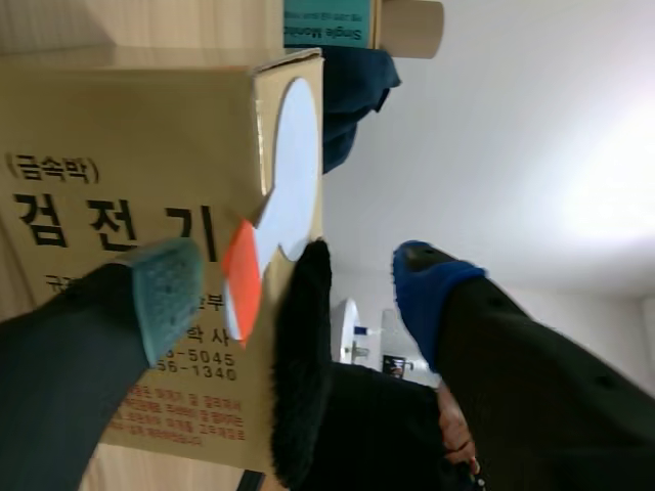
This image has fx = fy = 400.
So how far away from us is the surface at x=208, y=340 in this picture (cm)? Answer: 15.2 centimeters
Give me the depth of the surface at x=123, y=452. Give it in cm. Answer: 22.8 centimeters
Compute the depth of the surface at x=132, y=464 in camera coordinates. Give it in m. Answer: 0.237 meters
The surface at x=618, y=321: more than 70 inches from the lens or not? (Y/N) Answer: Y
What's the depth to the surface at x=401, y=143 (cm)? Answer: 145.3 centimeters
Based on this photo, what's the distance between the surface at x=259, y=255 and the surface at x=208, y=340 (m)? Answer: 0.053 meters
